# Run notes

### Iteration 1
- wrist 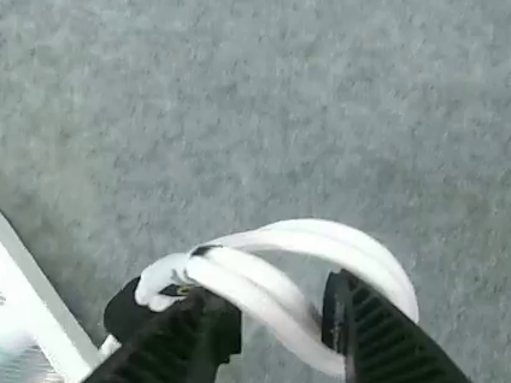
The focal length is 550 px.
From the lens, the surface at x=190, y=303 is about 11.6 cm away.

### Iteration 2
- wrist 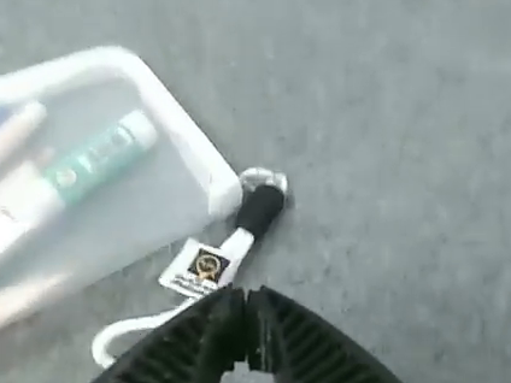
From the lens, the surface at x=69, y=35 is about 32.0 cm away.
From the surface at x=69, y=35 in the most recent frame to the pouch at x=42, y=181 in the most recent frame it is 9.5 cm.
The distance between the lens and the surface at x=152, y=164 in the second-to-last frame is 24.5 cm.
